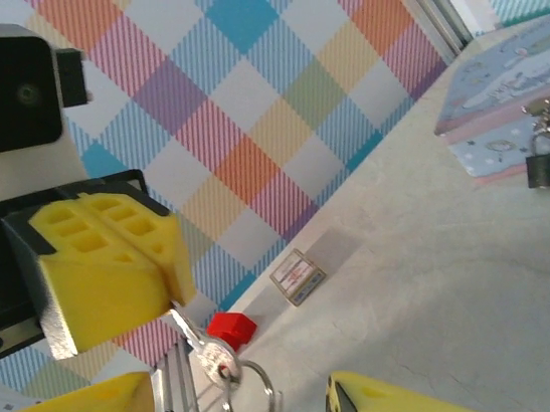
From the camera's view, to sweep the padlock located at 541,166 away from the gripper, do you sweep to the right?
Yes
If the image were mistakenly rotated a full 360 degrees, which side of centre would the tin located at 489,101 land on, left or right?
Right
Would a person facing the camera need to reach to their right to get the padlock located at 541,166?
No
If this photo were printed on thin paper and viewed from the printed side, on which side would the tin located at 489,101 be: right or left?
Right
